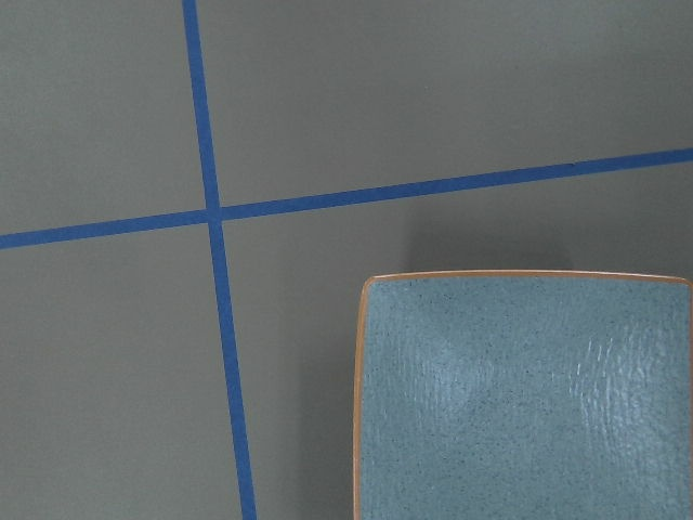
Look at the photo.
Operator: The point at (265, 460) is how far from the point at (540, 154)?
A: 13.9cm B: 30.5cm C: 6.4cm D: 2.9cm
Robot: B
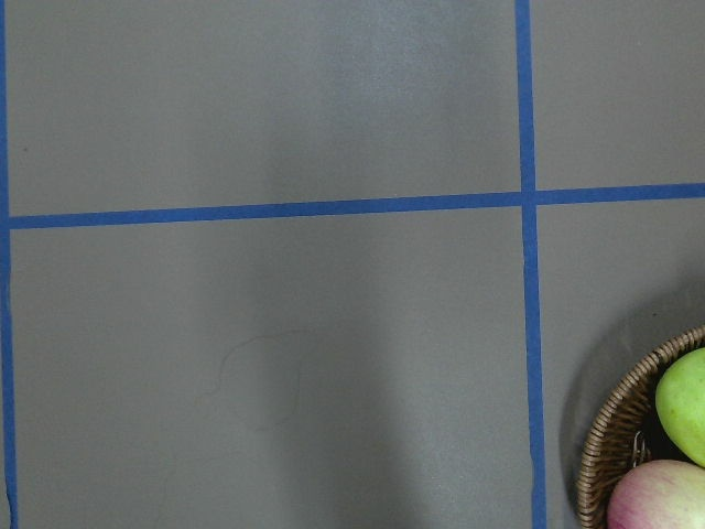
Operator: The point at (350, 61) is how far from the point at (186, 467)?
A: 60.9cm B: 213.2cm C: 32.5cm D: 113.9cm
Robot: C
